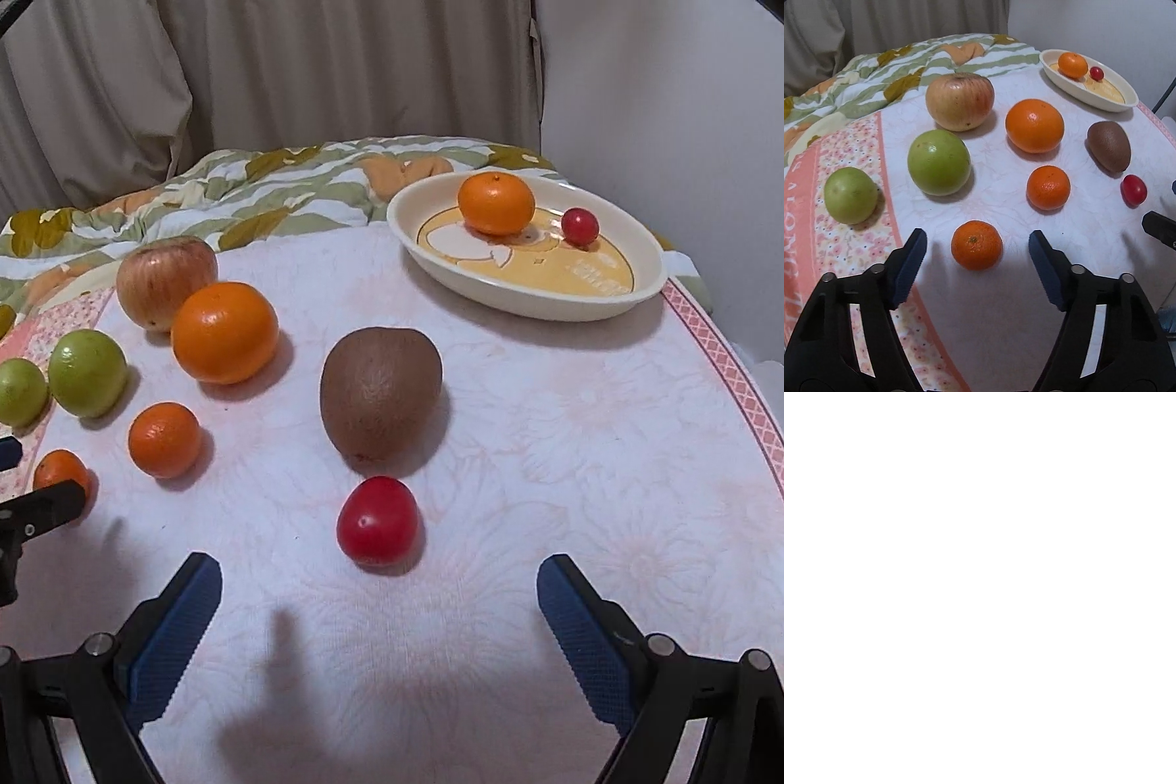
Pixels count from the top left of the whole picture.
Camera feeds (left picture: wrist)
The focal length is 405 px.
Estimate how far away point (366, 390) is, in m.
0.157
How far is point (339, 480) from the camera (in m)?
0.176
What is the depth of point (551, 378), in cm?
19.6
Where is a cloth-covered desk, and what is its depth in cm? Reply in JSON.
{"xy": [605, 461], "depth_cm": 16.8}
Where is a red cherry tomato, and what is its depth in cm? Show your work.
Position in the image: (376, 522)
Edge pixels: (380, 476), (380, 568)
Size in the image = 568 - 476 = 92 px
True size ≈ 3.4 cm
Distance from the camera = focal length × true size / size in the image = 405 × 3.4 / 92 = 15.0 cm
